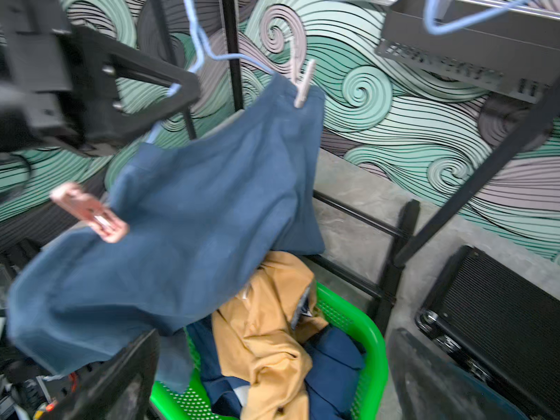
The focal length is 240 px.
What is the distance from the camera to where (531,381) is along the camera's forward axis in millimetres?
387

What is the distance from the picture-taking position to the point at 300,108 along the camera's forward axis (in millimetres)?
327

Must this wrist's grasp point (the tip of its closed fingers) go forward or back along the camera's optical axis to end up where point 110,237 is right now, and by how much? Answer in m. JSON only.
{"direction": "forward", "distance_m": 0.048}

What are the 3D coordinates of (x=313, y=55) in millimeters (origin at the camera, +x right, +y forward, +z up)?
(90, 650, 395)

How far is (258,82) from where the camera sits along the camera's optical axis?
0.82 metres

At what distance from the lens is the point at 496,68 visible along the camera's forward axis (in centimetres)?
34.1

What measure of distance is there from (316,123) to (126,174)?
0.26 metres

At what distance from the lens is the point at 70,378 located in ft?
1.28

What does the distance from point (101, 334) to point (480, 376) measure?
0.55 meters

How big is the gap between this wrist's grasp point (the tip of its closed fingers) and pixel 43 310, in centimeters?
15.7

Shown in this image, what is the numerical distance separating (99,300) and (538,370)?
613 mm

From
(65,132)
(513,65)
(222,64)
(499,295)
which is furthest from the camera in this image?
(222,64)

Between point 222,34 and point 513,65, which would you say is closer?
point 513,65

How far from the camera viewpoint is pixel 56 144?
134mm

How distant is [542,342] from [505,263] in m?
0.20

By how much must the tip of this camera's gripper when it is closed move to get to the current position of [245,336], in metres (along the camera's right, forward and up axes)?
(-0.047, 0.246, -0.121)

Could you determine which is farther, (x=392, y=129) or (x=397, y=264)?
(x=392, y=129)

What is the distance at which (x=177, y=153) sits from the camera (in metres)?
0.20

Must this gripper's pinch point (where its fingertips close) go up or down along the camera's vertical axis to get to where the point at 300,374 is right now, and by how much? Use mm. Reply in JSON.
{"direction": "down", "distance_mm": 125}

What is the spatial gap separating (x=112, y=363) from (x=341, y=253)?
1.763ft

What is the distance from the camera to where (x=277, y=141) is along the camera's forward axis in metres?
0.30

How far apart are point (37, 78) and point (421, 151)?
72.1cm

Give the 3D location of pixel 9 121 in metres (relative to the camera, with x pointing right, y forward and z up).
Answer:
(-0.152, 0.124, 0.046)

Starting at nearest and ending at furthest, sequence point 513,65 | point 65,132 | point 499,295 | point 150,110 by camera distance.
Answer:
point 65,132 < point 150,110 < point 513,65 < point 499,295

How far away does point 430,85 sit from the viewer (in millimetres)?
540

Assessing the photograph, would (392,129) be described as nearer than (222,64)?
Yes

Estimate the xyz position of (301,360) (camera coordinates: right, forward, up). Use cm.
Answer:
(2.5, 27.6, -16.2)
